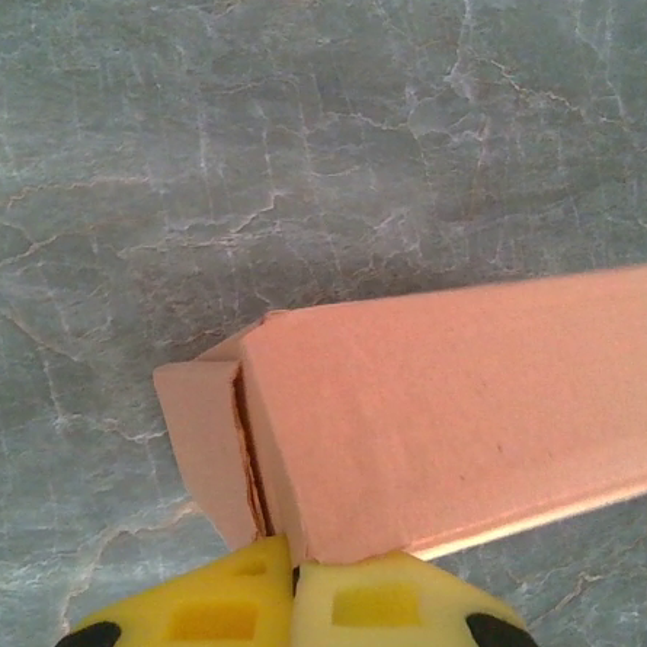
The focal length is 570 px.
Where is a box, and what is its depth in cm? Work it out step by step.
Location: (428, 425)
Edge pixels: (453, 291), (485, 539)
Size in the image = √((485 − 453)² + (539 − 291)²) = 250 px
True size ≈ 4.3 cm
Distance = focal length × true size / size in the image = 570 × 4.3 / 250 = 9.8 cm
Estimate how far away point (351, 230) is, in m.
0.203
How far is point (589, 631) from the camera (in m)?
0.271
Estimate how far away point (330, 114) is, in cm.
19.5
